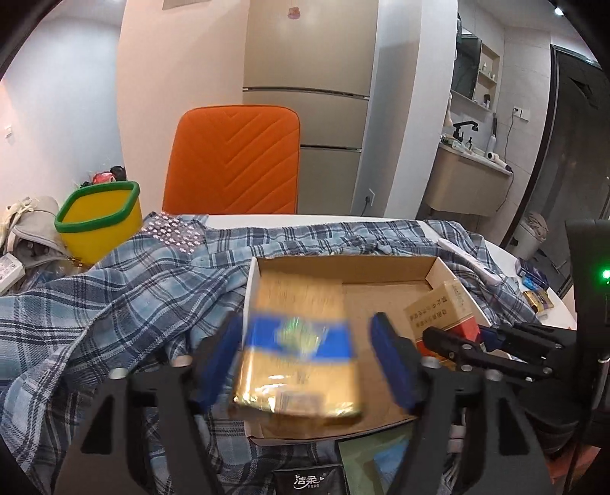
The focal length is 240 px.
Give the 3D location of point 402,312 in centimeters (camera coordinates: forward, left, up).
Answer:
(25.1, -11.5, -6.8)

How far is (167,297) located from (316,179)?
91.4cm

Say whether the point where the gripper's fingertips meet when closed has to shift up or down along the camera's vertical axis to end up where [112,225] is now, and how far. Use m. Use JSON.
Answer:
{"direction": "up", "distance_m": 0.070}

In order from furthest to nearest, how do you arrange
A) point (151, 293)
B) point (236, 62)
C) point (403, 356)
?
point (236, 62) → point (151, 293) → point (403, 356)

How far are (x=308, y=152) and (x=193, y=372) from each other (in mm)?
982

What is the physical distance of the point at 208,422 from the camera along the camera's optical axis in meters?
0.14

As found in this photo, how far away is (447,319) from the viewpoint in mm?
161

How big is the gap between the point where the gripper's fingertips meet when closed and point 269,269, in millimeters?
133

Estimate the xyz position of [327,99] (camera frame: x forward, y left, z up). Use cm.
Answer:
(78.7, -9.4, 62.1)

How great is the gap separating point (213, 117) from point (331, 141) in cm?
56.6

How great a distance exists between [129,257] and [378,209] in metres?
1.32

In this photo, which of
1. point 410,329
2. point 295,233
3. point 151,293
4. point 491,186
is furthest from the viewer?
point 491,186

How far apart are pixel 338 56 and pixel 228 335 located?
3.307ft

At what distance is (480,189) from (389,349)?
1690 mm

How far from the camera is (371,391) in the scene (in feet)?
0.57

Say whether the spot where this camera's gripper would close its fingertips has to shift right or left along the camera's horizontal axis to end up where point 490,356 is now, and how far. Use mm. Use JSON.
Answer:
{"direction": "right", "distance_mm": 119}

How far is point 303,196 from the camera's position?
1056mm

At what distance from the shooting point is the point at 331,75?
2.372ft

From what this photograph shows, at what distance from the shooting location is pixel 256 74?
2.251ft

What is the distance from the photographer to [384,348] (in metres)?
0.10

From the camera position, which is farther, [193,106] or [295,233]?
[193,106]

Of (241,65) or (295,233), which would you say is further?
(241,65)

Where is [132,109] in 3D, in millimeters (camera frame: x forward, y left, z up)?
(982, 1107, 931)

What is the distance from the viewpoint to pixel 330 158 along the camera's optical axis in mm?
958

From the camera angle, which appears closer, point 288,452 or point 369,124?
point 288,452

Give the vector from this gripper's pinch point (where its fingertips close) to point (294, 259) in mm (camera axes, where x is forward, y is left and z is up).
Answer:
(126, 10, 29)

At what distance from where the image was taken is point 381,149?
1.23 meters
